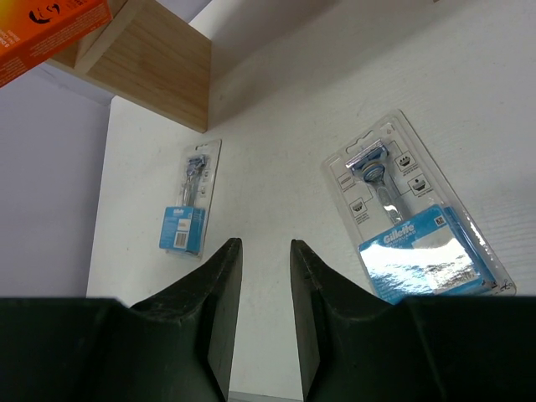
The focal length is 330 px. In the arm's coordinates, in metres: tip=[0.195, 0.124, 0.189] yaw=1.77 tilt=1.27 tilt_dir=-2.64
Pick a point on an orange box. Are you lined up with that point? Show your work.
Orange box: pixel (38, 28)
Where the gripper would land if lowered straight down: (407, 265)
Gap right in the picture ≈ -0.181 m
Gap up in the picture ≈ 0.184 m
Picture right, in the arm's axes = (cos(yaw), sin(yaw)) = (cos(1.77), sin(1.77)) = (-0.198, 0.980)
Picture up, in the arm's axes = (-sin(yaw), cos(yaw)) = (-0.980, -0.198)
Move = gap right × picture right + gap up × picture up = -0.181 × (-0.198, 0.980) + 0.184 × (-0.980, -0.198) = (-0.144, -0.214) m
Target = tip + move = (0.195, 0.124) + (-0.144, -0.214) = (0.051, -0.090) m
Length of the move = √((-0.144)² + (-0.214)²) = 0.258 m
Lined up (within 0.02 m)? 0.258 ≥ 0.02, so no
